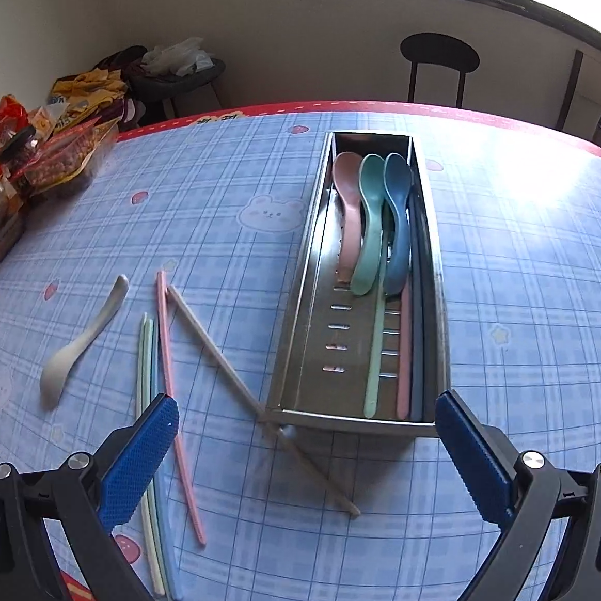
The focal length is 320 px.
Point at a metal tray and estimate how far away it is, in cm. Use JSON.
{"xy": [327, 324], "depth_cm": 22.7}
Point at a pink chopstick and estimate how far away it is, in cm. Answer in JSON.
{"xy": [161, 275], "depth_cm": 26.5}
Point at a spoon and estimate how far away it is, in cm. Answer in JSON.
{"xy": [347, 163], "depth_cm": 29.4}
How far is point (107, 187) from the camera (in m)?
0.385
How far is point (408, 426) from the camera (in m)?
0.146
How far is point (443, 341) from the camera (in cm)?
16.8
